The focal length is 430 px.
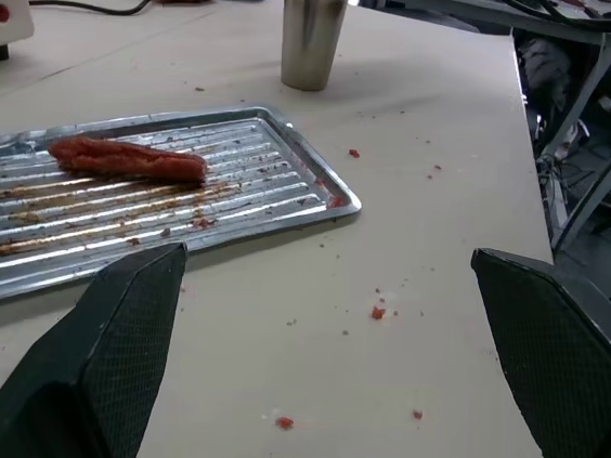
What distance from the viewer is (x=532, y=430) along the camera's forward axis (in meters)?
0.077

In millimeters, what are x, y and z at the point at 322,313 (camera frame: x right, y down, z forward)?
(7, 37, 187)

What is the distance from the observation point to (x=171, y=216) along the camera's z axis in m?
0.223

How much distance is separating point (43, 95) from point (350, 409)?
316 mm

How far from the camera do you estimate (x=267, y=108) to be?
0.330 metres

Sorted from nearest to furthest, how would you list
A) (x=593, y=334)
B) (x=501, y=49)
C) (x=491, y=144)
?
(x=593, y=334)
(x=491, y=144)
(x=501, y=49)

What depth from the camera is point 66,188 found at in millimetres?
230

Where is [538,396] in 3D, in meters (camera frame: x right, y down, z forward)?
(0.041, 0.030, 0.075)

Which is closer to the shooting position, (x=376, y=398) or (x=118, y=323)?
(x=118, y=323)

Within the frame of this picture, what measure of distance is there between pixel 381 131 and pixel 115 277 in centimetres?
29.8

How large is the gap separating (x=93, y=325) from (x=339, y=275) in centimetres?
15.2

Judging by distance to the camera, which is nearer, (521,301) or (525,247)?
(521,301)

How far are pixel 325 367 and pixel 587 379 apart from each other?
0.368ft

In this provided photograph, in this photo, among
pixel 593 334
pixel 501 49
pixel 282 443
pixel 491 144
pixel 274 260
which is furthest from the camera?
pixel 501 49

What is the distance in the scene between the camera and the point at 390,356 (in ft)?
0.569

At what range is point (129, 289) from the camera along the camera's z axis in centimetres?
6.9

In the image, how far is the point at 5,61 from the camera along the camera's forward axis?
360mm

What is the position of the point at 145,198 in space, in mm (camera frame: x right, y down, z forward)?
(-87, -16, 231)

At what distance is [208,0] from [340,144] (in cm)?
43.1

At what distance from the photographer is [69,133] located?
26.7cm

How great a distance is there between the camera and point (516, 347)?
0.270 feet

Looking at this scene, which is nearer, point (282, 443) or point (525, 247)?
point (282, 443)

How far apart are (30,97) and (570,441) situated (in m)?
0.371
